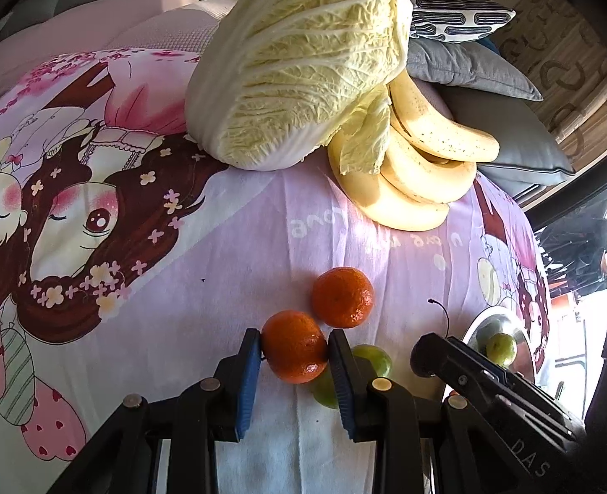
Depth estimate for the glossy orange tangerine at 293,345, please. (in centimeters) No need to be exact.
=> Roughly 11 cm.
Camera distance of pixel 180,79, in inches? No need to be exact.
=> The depth is 9 in.
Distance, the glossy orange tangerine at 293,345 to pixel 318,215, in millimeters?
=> Looks like 116 mm.
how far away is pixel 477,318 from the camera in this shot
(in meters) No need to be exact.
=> Maybe 0.19 m.
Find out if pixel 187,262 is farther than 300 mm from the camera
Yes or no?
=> No
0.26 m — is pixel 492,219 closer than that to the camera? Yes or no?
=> No
